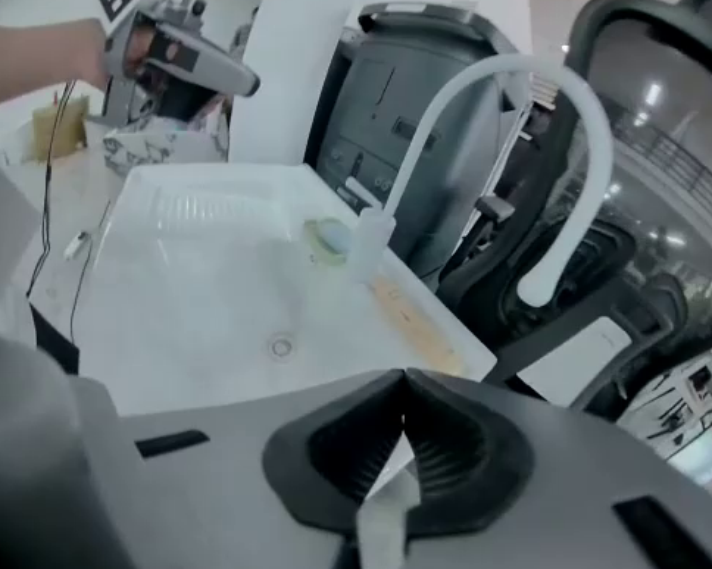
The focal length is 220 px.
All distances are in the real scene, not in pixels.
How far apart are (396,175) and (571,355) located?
0.560 meters

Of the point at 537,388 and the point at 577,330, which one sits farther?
the point at 537,388

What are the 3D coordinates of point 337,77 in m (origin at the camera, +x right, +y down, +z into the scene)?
(-0.104, -0.744, 0.622)

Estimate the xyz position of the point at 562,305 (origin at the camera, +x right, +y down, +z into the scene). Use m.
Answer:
(0.308, 0.040, 0.249)

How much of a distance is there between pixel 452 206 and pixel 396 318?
0.442m

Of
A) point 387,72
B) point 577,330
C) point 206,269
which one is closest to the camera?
point 577,330

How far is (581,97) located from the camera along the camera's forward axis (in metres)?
0.074

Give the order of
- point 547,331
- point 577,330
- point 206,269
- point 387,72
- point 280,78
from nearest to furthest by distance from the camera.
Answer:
point 577,330 < point 547,331 < point 206,269 < point 387,72 < point 280,78

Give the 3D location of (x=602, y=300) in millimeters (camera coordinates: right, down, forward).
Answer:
(297, 30, 172)

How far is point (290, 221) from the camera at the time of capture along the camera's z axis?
0.452 m

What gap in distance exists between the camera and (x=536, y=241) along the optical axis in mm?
270

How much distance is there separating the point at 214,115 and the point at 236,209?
23.62 inches

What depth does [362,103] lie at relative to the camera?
0.547 meters

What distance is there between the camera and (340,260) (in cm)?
39.2

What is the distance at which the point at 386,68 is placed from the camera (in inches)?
17.76

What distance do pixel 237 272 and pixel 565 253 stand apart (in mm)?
419

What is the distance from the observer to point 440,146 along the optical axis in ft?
1.503

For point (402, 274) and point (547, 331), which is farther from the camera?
point (402, 274)

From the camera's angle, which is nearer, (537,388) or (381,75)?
(537,388)

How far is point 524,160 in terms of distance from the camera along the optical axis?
79.6cm

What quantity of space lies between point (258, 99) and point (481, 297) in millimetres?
857

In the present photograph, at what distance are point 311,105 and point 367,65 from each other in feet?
0.722

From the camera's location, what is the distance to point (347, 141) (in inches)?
24.94
